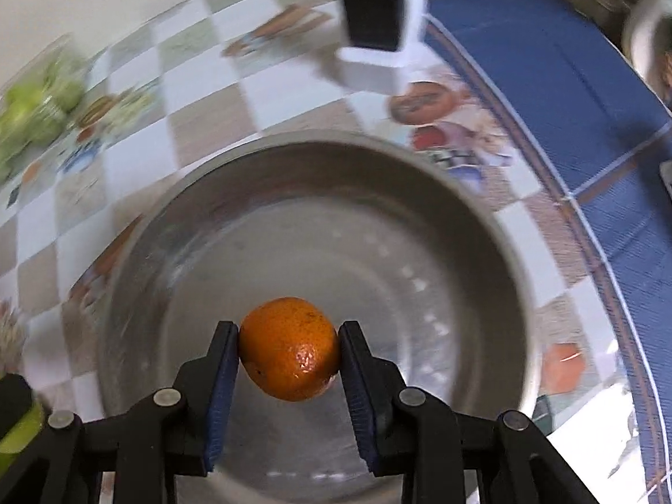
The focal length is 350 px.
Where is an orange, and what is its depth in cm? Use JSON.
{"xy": [287, 343], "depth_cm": 10.3}
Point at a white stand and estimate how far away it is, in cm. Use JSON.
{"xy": [371, 69], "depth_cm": 21.1}
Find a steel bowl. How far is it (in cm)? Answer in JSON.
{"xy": [348, 223], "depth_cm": 19.9}
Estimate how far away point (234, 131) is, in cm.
24.8
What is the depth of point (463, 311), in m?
0.164
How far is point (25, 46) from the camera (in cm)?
30.2
